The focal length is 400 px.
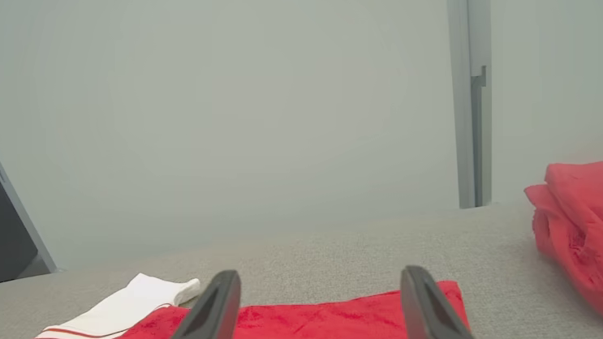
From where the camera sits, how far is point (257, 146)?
0.817m

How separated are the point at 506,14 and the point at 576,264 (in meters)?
0.560

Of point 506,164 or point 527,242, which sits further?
point 506,164

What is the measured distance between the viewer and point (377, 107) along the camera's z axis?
771 millimetres

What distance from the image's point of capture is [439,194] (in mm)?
802

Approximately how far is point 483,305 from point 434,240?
131 mm

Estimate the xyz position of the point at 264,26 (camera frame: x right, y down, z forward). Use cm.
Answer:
(-6.6, -24.5, 76.0)

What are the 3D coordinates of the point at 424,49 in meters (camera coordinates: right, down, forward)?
(0.213, -0.204, 0.738)

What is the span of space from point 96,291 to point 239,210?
0.410 meters

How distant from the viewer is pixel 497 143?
76.3 centimetres

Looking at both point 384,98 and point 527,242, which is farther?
point 384,98

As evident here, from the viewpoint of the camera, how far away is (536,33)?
707 mm

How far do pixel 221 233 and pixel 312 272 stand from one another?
513 millimetres

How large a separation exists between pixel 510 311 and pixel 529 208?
0.217 metres

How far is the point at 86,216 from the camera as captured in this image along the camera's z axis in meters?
0.911

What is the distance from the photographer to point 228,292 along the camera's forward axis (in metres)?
0.093

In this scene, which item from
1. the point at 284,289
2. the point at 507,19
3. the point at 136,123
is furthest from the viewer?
the point at 136,123

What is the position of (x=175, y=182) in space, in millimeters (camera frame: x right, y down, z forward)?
(-266, 31, 861)

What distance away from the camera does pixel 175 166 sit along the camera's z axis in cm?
85.0

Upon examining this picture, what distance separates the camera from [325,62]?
762 mm

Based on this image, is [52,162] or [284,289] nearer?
[284,289]

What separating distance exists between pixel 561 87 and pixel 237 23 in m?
0.581

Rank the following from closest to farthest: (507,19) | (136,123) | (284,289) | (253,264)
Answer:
(284,289) < (253,264) < (507,19) < (136,123)
